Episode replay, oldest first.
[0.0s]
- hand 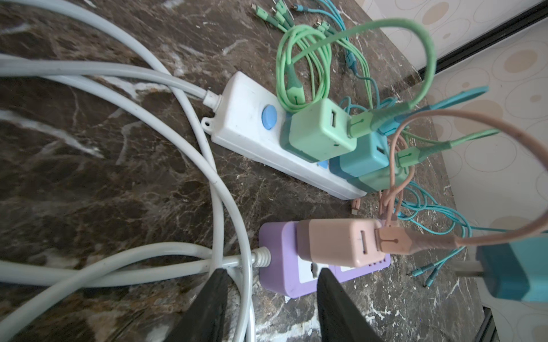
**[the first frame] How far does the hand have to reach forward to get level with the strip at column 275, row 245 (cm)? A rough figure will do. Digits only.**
4

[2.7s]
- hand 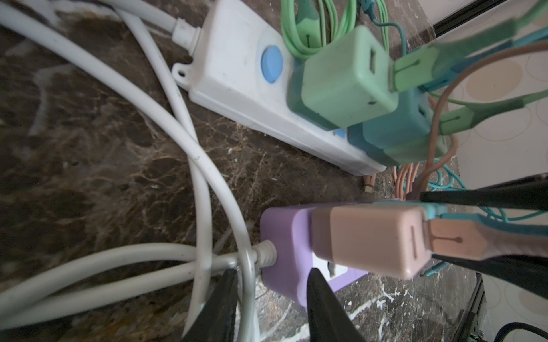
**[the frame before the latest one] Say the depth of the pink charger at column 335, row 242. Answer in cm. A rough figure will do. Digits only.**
12

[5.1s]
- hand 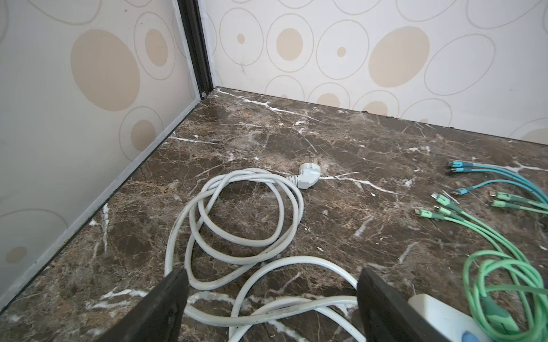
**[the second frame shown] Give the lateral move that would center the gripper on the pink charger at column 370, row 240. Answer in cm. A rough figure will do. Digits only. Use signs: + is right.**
4

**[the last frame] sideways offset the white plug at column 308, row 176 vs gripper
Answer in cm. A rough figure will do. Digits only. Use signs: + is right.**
6

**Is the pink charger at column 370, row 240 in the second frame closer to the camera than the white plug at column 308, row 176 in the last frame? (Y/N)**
Y

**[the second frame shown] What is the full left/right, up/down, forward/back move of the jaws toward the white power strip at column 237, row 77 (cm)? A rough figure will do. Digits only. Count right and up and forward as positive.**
-2, 8, 4

